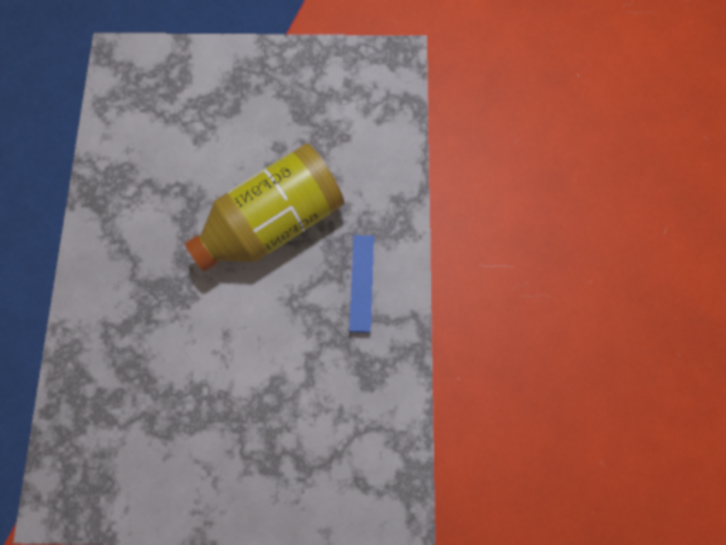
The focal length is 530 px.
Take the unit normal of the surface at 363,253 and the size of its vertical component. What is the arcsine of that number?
90 degrees
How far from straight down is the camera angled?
14 degrees
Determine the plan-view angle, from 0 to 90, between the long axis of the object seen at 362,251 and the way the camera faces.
4 degrees
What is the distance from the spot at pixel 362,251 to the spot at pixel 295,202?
77mm
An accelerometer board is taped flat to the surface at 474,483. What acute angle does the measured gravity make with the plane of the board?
90 degrees
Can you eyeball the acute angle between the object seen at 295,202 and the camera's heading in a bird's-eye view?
57 degrees
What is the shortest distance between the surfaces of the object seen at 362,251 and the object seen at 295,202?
27mm
